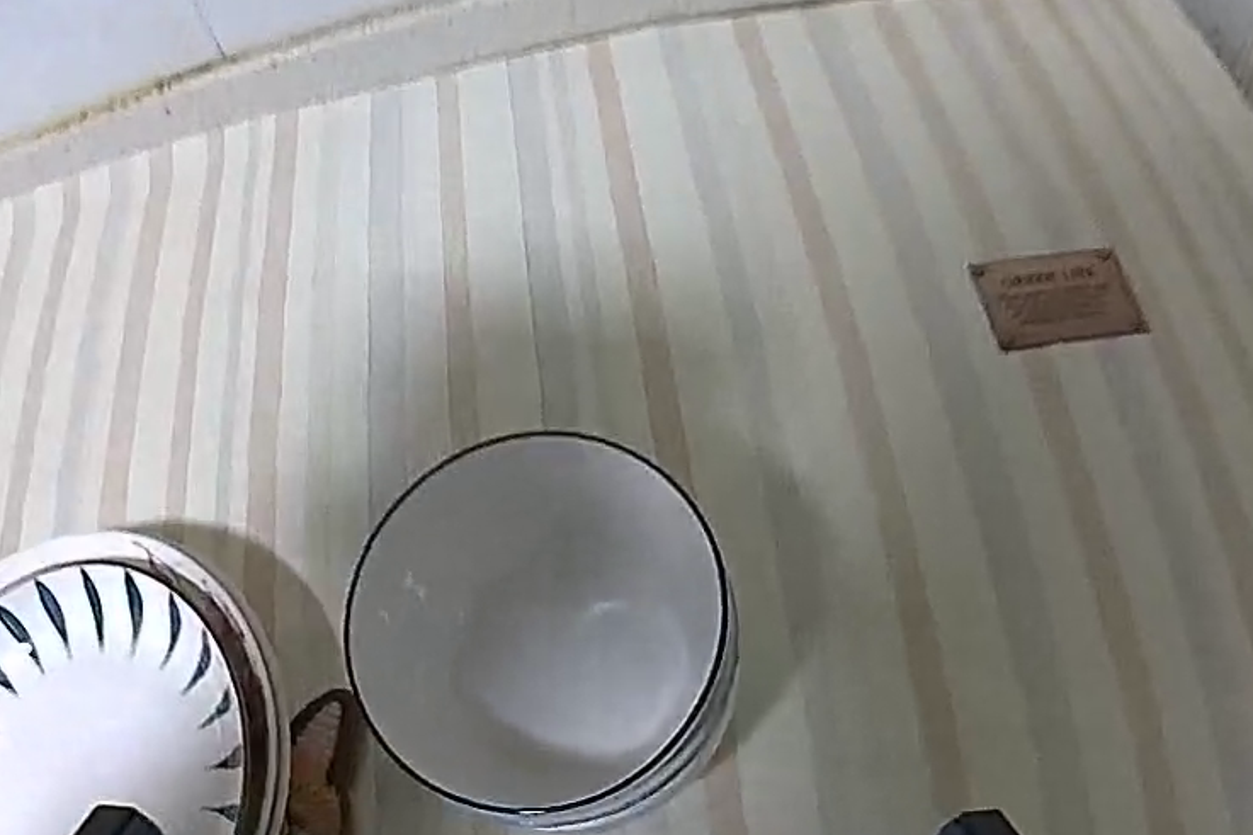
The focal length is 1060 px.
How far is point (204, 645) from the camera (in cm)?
39.5
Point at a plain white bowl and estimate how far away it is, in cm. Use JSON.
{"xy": [536, 616], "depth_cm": 37.4}
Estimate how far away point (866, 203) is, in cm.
45.7
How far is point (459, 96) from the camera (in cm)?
53.8
